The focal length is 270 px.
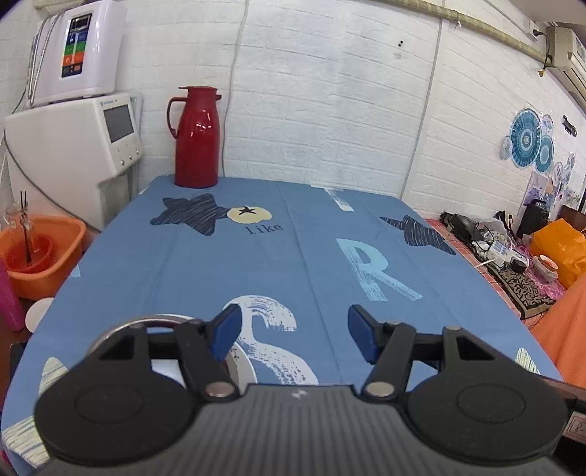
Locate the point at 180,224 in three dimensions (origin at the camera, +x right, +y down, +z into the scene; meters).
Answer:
(-0.265, -0.041, 0.552)

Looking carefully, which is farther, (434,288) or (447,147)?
(447,147)

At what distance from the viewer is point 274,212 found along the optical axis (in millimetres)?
683

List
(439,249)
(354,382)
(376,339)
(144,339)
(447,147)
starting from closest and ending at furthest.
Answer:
1. (144,339)
2. (376,339)
3. (354,382)
4. (439,249)
5. (447,147)

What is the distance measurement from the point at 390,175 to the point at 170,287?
865mm

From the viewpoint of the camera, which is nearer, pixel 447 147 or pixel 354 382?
pixel 354 382

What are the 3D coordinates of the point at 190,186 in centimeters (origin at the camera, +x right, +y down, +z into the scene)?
(-32.8, -16.8, 74.8)

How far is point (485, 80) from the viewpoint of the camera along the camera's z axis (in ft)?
2.64

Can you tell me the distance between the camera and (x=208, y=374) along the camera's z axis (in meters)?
0.06

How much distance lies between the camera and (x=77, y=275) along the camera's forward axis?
345mm

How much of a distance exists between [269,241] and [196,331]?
46.5 cm

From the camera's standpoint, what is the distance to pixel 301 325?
14.69 inches

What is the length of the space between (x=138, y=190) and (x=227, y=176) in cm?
33.5

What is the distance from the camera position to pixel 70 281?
0.33 meters

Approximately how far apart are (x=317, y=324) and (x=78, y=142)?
723mm

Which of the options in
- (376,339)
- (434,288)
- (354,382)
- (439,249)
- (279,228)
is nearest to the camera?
(376,339)

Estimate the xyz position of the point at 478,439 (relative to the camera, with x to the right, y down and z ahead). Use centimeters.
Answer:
(3.7, 4.1, 3.7)

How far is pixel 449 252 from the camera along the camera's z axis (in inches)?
26.32

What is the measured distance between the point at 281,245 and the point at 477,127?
3.286 ft

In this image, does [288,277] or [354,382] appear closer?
[354,382]

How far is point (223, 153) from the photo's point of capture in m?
0.84

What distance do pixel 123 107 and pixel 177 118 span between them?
183 millimetres

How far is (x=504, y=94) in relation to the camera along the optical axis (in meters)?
0.84
